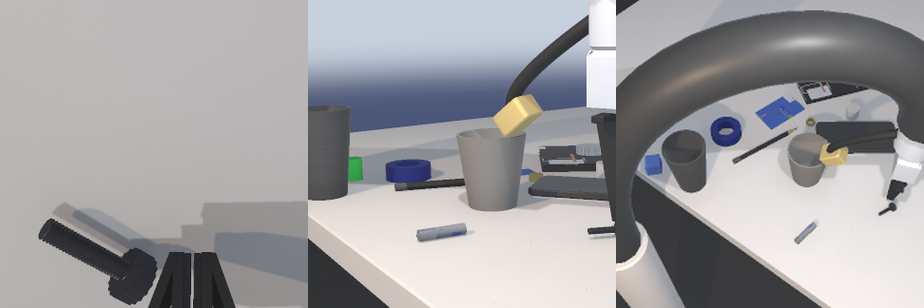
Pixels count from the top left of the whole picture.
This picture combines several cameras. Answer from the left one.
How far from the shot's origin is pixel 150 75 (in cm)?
9.8

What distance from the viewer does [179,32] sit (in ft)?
0.300

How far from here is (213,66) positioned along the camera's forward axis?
9.6cm

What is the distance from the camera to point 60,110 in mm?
104

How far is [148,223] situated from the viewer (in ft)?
0.410

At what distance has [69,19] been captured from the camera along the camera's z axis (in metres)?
0.091

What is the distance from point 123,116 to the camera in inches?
4.10

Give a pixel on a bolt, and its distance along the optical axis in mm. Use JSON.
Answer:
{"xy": [123, 271], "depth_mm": 124}

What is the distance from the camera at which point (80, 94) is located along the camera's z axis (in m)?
0.101

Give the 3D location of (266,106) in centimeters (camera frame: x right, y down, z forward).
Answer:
(2.5, -1.1, 10.1)
